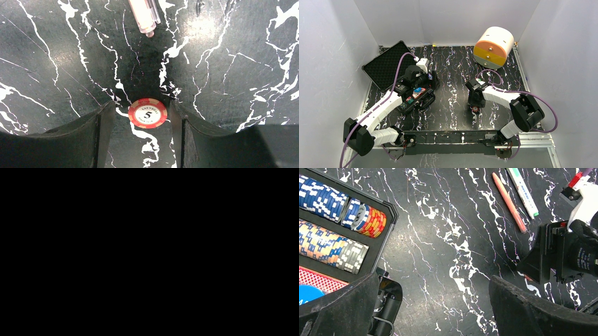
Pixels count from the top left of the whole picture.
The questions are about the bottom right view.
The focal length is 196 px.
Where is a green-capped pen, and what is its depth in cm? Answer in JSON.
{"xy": [522, 184], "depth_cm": 41.1}
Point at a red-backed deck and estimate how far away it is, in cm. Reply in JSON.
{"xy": [316, 279], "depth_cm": 22.6}
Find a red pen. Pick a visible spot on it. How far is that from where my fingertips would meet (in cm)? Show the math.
Where the fingertips would meet: pixel (432, 277), depth ~ 14.9 cm
Red pen: pixel (508, 201), depth ~ 39.7 cm
Ahead = object depth - fingertip depth = 39.7 - 14.9 = 24.8 cm
Right of the fingertips ~ 15.4 cm
Down from the fingertips ~ -12.6 cm
Straight-line distance = sqrt(ahead**2 + right**2 + down**2) = sqrt(24.8**2 + 15.4**2 + (-12.6)**2) = 31.8 cm
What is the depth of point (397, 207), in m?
0.330
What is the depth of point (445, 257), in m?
0.349
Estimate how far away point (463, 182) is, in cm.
37.6
